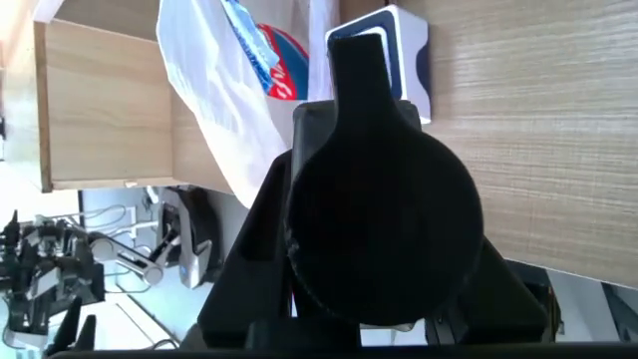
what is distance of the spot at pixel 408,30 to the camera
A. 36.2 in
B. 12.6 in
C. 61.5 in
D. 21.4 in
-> B
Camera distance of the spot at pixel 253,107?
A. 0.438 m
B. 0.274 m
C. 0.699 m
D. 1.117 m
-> A
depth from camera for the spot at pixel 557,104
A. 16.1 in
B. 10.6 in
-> B
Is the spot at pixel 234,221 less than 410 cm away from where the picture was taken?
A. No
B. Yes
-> B
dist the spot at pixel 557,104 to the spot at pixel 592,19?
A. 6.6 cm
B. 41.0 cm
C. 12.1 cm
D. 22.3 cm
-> A
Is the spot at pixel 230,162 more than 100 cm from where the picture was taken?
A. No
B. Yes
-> A
